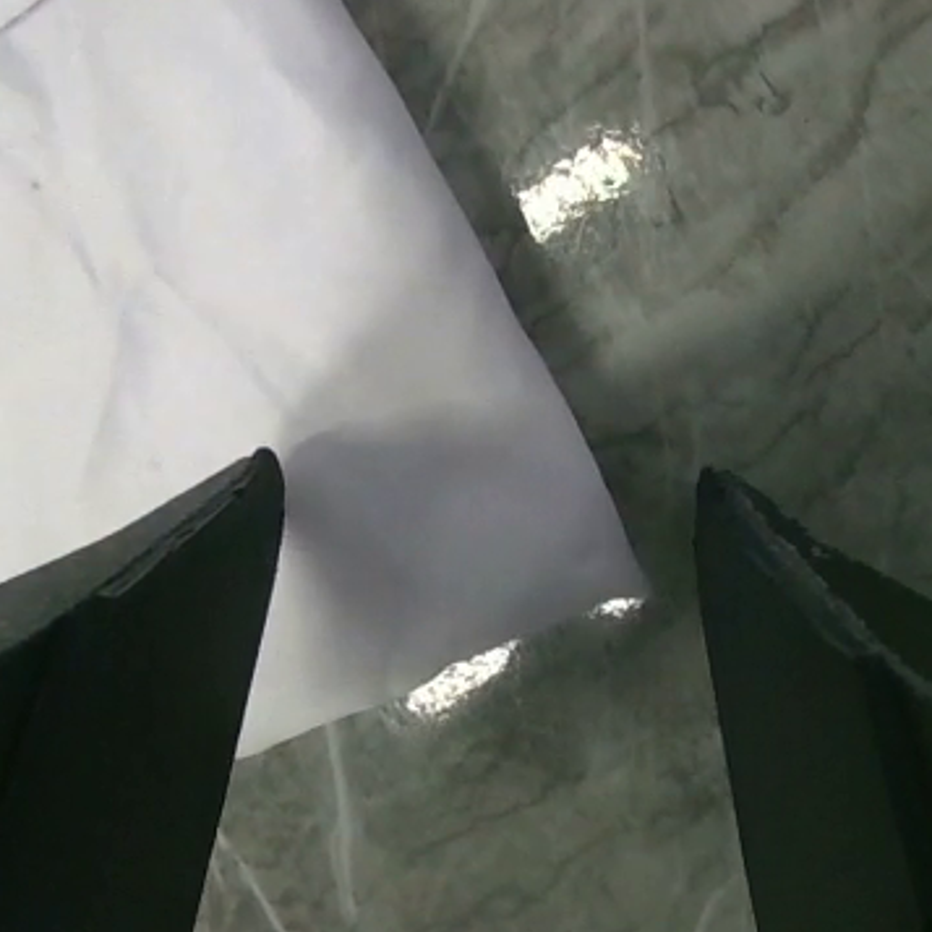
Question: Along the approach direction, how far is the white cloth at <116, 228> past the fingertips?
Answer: 3.6 cm

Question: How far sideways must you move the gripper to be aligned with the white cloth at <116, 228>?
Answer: left by 5.9 cm

